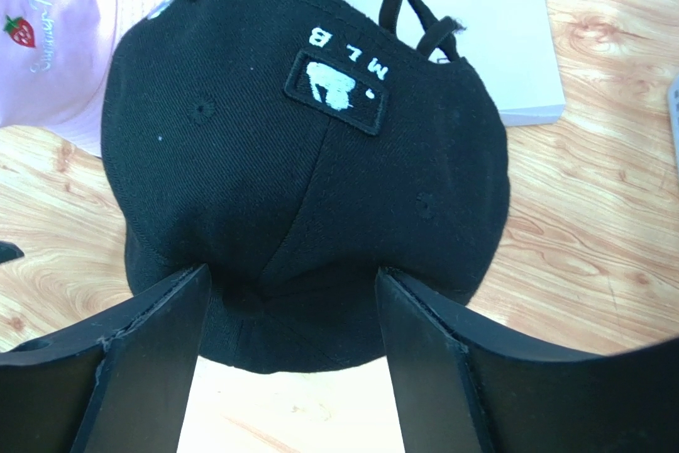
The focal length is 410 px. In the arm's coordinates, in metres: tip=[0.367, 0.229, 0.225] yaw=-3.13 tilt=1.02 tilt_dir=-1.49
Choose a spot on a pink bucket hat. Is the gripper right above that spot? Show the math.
Pink bucket hat: pixel (3, 60)
Where the gripper would land: (288, 271)
Offset right in the picture ≈ -0.160 m
Offset up in the picture ≈ 0.115 m
Picture right, in the arm's axes = (cos(yaw), sin(yaw)) = (cos(-3.13), sin(-3.13)) = (-1.000, -0.012)
Picture up, in the arm's axes = (-sin(yaw), cos(yaw)) = (0.012, -1.000)
Move = offset right · picture right + offset up · picture up = -0.160 · (-1.000, -0.012) + 0.115 · (0.012, -1.000) = (0.161, -0.113) m
Goal = tip + move = (0.367, 0.229) + (0.161, -0.113) = (0.528, 0.116) m
Distance to move = √(0.161² + (-0.113)²) = 0.197 m
Lined up (within 0.02 m)? 0.197 ≥ 0.02, so no
